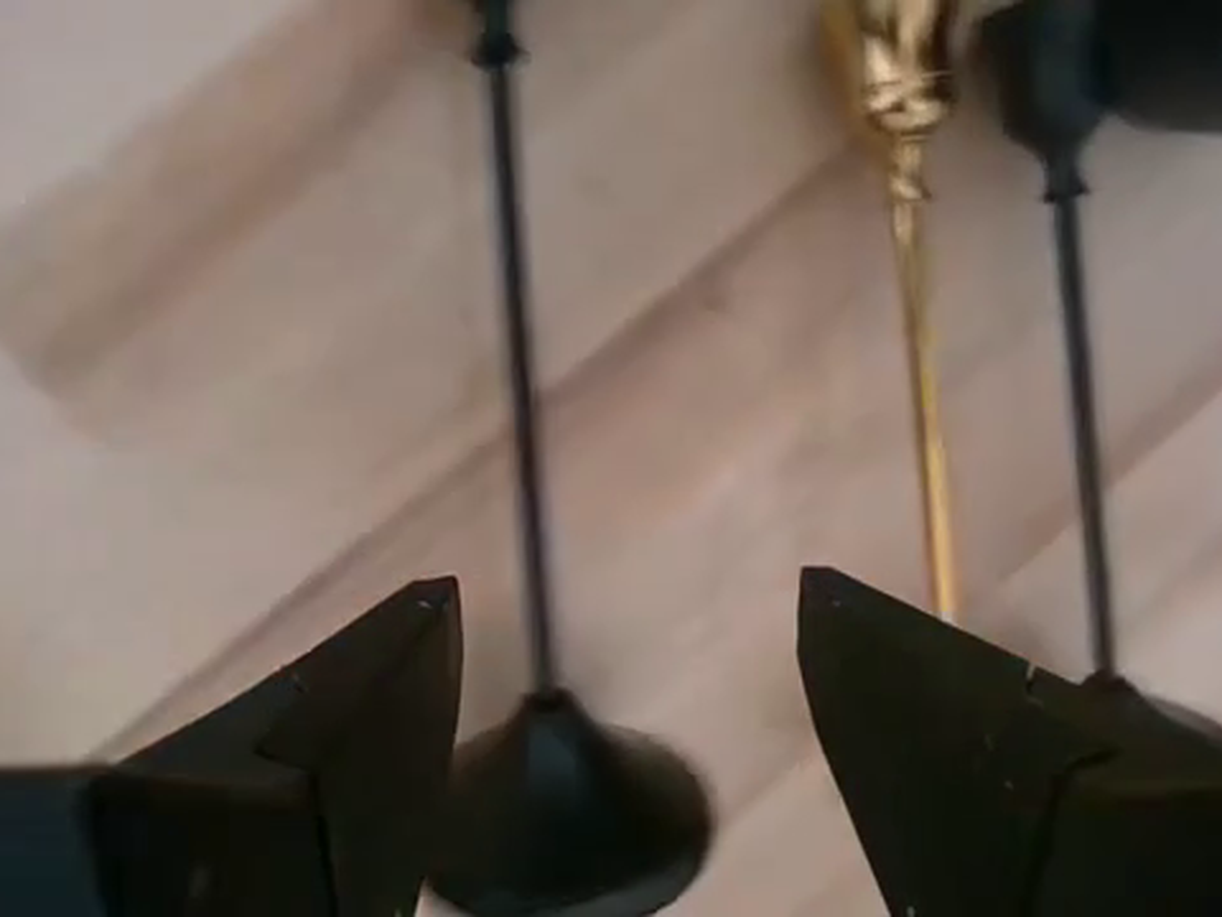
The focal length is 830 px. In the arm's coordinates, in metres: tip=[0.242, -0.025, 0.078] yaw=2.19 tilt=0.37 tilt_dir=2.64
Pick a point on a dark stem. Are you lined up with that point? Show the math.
Dark stem: at (495, 49)
Spot straight below the gripper: (479, 476)
Offset right in the image: about 0.004 m
Offset up in the image: about 0.092 m
Image right, in the arm's axes = (cos(yaw), sin(yaw)) = (cos(2.19), sin(2.19)) = (-0.580, 0.814)
Image up, in the arm's axes = (-sin(yaw), cos(yaw)) = (-0.814, -0.580)
Move = offset right * image right + offset up * image up = 0.004 * (-0.580, 0.814) + 0.092 * (-0.814, -0.580) = (-0.077, -0.050) m
New position = tip + move = (0.242, -0.025) + (-0.077, -0.050) = (0.165, -0.075) m
Distance to move = sqrt((-0.077)^2 + (-0.050)^2) = 0.092 m
Lined up (within 0.02 m)? 0.092 >= 0.02, so no
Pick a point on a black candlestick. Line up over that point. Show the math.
Black candlestick: at (581, 824)
Spot straight below the gripper: (479, 476)
Offset right in the image: about 0.009 m
Offset up in the image: about -0.064 m
Image right, in the arm's axes = (cos(yaw), sin(yaw)) = (cos(2.19), sin(2.19)) = (-0.580, 0.814)
Image up, in the arm's axes = (-sin(yaw), cos(yaw)) = (-0.814, -0.580)
Move = offset right * image right + offset up * image up = 0.009 * (-0.580, 0.814) + (-0.064) * (-0.814, -0.580) = (0.047, 0.044) m
New position = tip + move = (0.242, -0.025) + (0.047, 0.044) = (0.289, 0.019) m
Distance to move = sqrt(0.047^2 + 0.044^2) = 0.064 m
Lined up before moving (within 0.02 m)? 0.064 >= 0.02, so no
